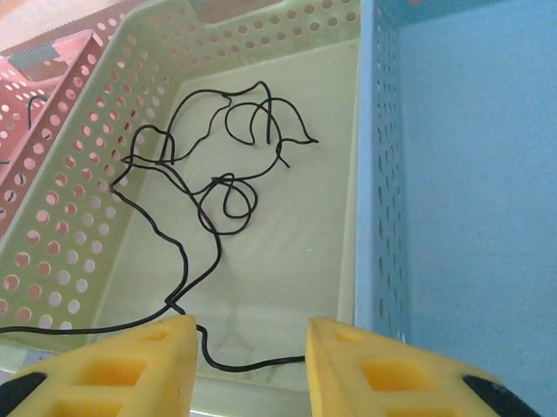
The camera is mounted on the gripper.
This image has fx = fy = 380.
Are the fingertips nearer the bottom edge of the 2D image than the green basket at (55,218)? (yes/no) Yes.
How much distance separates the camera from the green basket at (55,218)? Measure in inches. 10.0 inches from the camera.
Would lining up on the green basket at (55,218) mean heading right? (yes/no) No.
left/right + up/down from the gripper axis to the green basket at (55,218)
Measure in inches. You'd move 5.1 inches to the left and 2.1 inches down.
